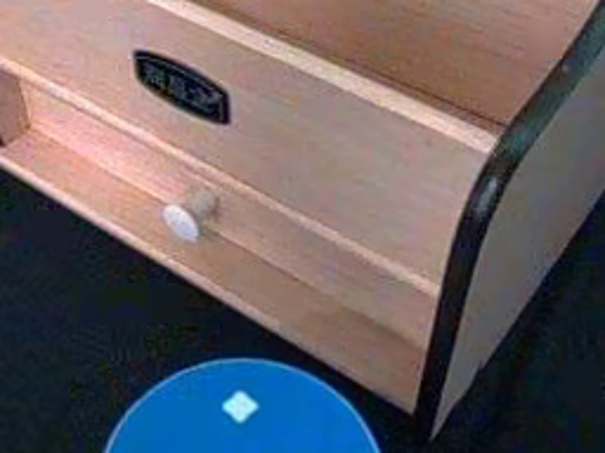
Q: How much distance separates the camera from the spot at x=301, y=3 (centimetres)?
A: ~27 centimetres
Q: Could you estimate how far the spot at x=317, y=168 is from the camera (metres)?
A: ~0.22 metres
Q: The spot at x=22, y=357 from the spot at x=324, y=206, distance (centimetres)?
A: ~10 centimetres
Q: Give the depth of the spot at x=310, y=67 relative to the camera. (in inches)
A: ~8 inches
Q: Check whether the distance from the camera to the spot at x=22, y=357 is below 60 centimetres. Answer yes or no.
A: yes
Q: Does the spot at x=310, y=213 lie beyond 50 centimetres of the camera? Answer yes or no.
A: no
